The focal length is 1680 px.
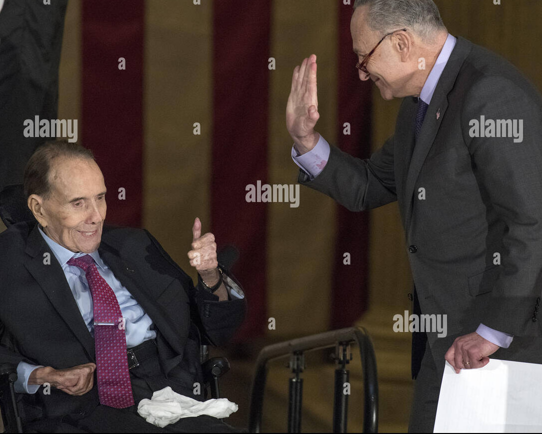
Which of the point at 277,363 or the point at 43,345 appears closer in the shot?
the point at 43,345

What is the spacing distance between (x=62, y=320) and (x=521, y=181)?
1.56 metres

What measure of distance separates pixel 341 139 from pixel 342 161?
4.27 metres

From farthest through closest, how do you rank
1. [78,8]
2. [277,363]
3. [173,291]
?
[277,363]
[78,8]
[173,291]

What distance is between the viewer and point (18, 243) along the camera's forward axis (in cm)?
536

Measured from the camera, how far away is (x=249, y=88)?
377 inches

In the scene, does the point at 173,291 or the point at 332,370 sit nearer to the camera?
the point at 173,291

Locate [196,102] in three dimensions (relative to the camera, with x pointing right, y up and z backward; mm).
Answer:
(-419, 643, -9438)

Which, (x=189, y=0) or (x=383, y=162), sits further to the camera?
(x=189, y=0)

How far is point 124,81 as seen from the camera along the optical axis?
356 inches

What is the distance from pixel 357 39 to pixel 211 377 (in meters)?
1.26

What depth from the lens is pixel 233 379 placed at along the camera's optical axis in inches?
396

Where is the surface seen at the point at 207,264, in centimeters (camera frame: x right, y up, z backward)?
(-20, -15, -523)

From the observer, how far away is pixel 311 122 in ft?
17.8

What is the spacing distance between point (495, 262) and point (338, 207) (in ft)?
17.0

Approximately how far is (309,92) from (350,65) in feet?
14.6

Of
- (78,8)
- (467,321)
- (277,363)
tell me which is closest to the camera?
(467,321)

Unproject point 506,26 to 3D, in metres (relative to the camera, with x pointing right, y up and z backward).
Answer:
(1.27, 1.02, -9.05)

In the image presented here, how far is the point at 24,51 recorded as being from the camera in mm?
7529

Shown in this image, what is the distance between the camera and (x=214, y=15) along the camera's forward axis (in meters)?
9.41

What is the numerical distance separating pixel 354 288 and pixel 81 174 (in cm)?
479

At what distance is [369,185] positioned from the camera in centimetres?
569

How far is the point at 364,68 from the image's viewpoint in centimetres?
503
